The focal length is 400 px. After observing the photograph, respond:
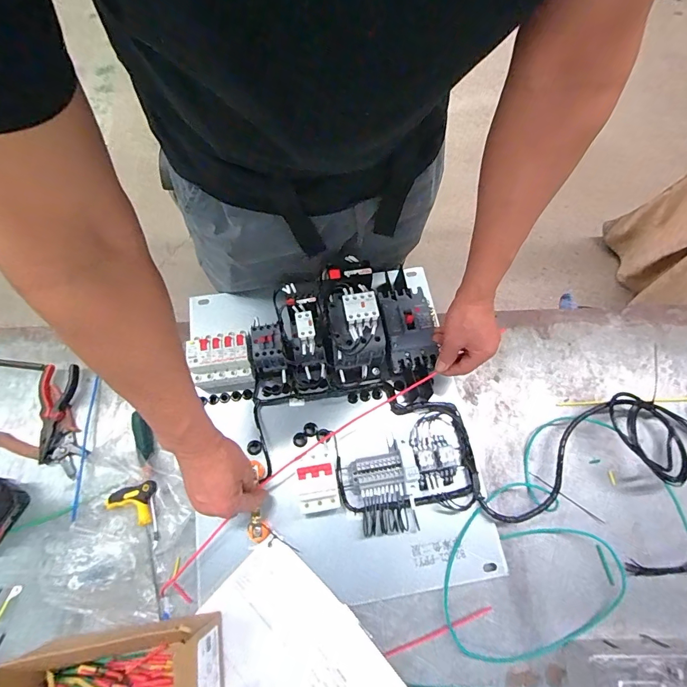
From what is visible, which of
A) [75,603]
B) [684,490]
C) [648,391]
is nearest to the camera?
[75,603]

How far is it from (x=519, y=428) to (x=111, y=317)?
1.945 ft

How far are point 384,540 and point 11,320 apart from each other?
1489 mm

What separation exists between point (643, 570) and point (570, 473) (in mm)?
149

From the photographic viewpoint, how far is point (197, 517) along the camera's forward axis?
1.856ft

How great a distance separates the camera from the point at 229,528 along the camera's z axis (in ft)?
1.838

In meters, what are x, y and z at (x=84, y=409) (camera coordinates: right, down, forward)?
(-0.413, 0.105, 0.630)

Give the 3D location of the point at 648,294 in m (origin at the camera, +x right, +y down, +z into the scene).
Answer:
(0.985, -0.159, 1.277)

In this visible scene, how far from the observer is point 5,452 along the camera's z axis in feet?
1.999

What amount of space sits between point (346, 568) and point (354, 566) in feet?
0.037

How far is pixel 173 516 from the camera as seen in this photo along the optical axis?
0.556 metres

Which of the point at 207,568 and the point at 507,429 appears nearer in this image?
the point at 207,568

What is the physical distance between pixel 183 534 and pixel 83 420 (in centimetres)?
24.7

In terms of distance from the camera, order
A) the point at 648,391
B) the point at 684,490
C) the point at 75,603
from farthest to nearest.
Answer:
the point at 648,391 > the point at 684,490 > the point at 75,603

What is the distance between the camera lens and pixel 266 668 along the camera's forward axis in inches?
19.80

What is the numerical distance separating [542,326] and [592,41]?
47.5 centimetres

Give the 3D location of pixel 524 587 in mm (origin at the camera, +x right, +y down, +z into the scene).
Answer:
(255, 343, 557)

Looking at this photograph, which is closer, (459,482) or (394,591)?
(394,591)

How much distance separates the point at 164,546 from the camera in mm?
552

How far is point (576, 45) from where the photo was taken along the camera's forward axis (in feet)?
0.979

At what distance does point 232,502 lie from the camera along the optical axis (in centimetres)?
46.9

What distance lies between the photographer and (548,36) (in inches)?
11.78

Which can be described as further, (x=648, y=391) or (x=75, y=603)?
(x=648, y=391)
